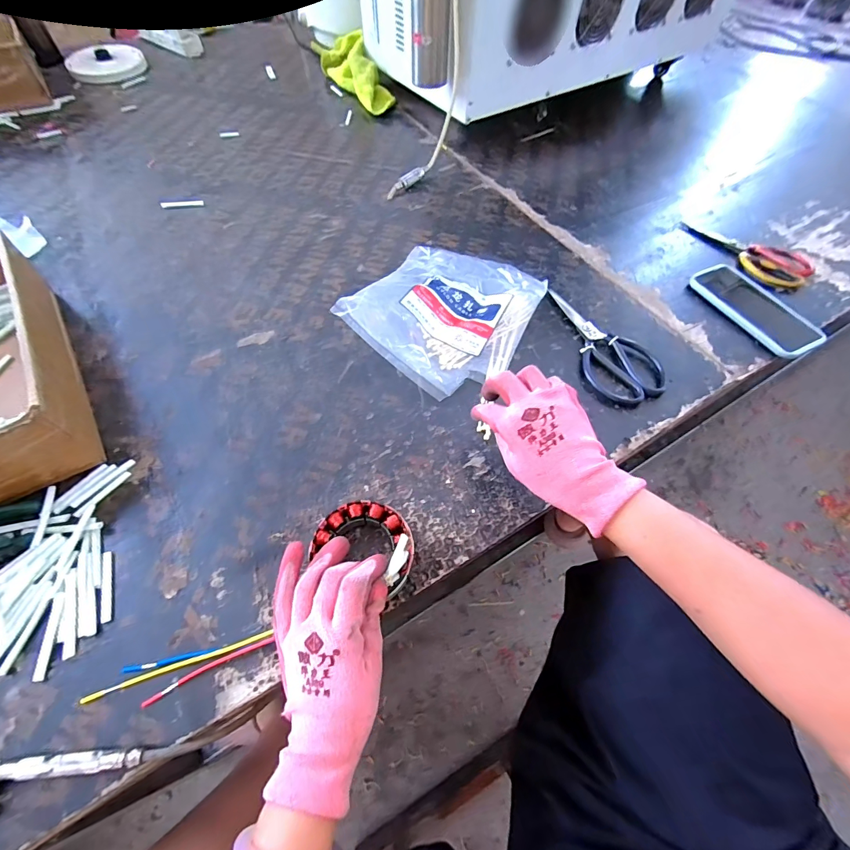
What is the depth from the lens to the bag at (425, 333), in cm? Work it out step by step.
Edge pixels: (392, 271), (509, 363)
Physical size parallel to the image plane ≈ 18.9 cm
Size in pixels = √((509 - 392)² + (363 - 271)²) = 149 px
Focal length ≈ 390 px
Distance from the camera = focal length × physical size / size in pixels = 390 × 18.9 / 149 = 49.5 cm
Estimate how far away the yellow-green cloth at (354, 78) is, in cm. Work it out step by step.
Edge pixels: (339, 37), (380, 116)
Physical size parallel to the image plane ≈ 20.2 cm
Size in pixels = √((380 - 339)² + (116 - 37)²) = 89 px
Distance from the camera = focal length × physical size / size in pixels = 390 × 20.2 / 89 = 88.5 cm
